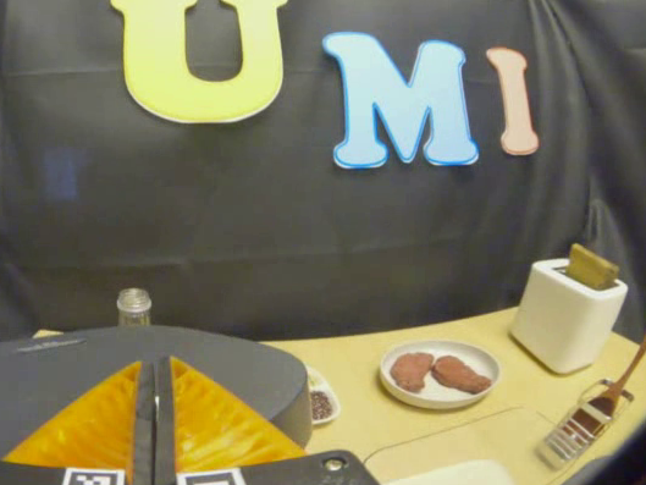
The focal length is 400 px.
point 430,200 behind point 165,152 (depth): 8.7 inches.
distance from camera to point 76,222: 23.4 inches.
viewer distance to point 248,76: 25.6 inches.
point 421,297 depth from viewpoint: 35.6 inches.
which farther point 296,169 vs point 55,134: Point 296,169.
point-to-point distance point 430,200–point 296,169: 12.7 inches.
